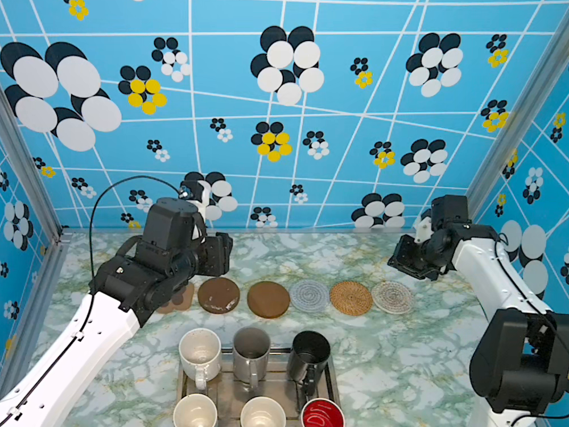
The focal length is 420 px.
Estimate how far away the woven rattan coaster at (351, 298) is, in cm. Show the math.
Opposite edges: (330, 298), (372, 298)
True size ≈ 10.6 cm
Size in pixels = 372 − 330 = 42 px
Depth = focal length × true size / size in pixels = 420 × 10.6 / 42 = 106.0 cm
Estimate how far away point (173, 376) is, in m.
0.94
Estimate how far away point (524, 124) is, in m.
0.96
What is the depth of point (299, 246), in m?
1.19
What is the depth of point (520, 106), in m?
0.95
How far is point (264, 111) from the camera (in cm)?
97.6
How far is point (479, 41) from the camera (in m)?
0.86
